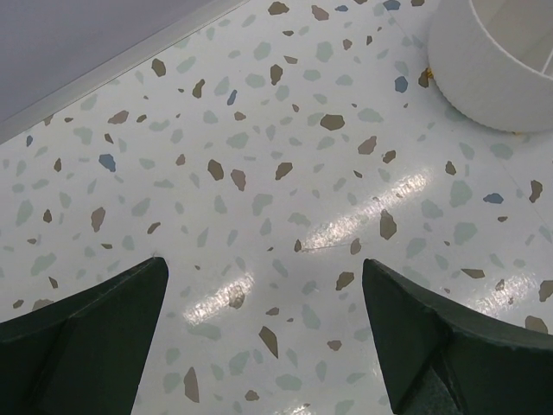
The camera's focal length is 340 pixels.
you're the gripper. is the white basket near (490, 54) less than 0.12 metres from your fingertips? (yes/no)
no
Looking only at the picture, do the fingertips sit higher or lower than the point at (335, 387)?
higher
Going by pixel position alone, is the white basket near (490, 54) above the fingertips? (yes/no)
yes
